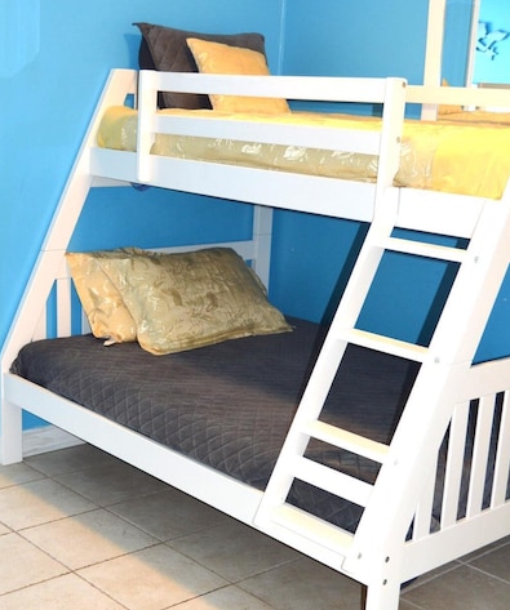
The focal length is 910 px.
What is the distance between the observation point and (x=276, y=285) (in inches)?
172

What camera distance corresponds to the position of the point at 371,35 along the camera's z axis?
375cm

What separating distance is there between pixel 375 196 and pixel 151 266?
131 centimetres

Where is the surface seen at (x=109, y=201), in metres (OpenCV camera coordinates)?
(-0.61, -0.43, 3.75)

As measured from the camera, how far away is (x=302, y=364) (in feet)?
11.0

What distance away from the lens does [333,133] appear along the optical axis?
2.61 metres

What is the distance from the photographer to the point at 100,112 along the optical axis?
3520mm

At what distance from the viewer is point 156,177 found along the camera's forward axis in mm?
3204

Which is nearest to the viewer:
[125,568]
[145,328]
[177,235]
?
[125,568]

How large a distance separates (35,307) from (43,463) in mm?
612

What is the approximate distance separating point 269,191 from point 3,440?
1514 millimetres

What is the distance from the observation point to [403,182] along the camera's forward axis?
8.19 ft

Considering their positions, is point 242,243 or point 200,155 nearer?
point 200,155

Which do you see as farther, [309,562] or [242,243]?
[242,243]

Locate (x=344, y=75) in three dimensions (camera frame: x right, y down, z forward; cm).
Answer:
(38, -98, 386)

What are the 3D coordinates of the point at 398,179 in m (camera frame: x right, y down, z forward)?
(0.39, -0.35, 2.50)

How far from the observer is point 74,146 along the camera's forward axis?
11.5 feet

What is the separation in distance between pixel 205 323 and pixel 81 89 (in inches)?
40.4

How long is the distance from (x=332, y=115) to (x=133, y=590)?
1.94m

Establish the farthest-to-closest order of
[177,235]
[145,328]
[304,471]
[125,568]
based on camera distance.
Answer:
[177,235], [145,328], [125,568], [304,471]

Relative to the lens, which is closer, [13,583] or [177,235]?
[13,583]

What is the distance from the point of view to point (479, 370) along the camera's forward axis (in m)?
2.39

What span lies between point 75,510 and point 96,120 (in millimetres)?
1464
